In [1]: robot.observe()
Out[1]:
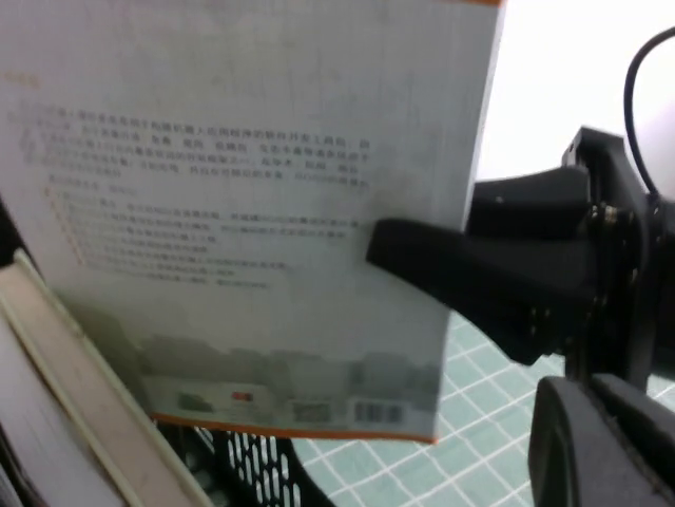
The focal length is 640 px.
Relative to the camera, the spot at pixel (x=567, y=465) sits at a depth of 9cm.
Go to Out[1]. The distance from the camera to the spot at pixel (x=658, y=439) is 9cm.
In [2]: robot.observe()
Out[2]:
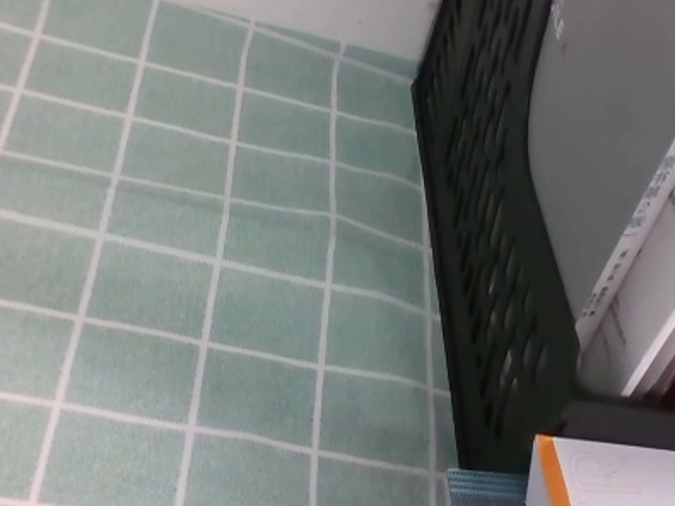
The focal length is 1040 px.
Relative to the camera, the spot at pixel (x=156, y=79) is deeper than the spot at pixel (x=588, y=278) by 19cm.
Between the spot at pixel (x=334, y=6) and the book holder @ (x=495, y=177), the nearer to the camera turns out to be the book holder @ (x=495, y=177).
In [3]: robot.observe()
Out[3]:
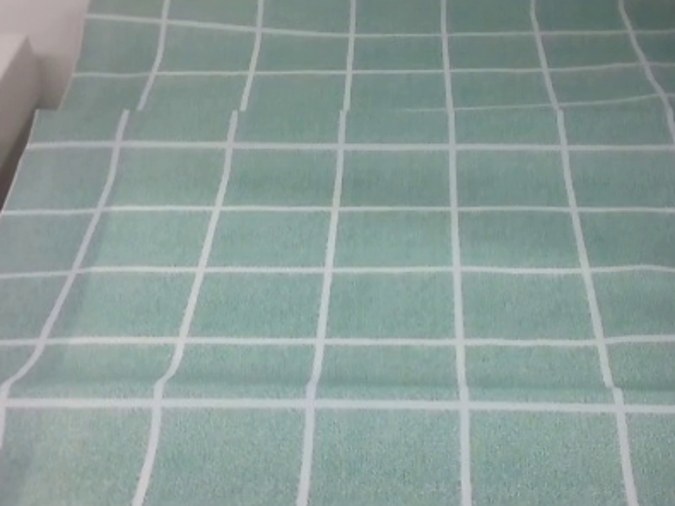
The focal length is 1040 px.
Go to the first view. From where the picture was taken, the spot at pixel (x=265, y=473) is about 51cm away.
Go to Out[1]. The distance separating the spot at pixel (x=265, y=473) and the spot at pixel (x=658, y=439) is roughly 46cm.
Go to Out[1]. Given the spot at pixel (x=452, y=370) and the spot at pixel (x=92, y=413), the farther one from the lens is the spot at pixel (x=452, y=370).
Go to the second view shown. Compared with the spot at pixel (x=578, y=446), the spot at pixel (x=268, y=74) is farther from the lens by 21cm.
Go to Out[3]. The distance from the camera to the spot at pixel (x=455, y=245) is 41cm.
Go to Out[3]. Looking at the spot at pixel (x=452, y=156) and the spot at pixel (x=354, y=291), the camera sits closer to the spot at pixel (x=354, y=291).
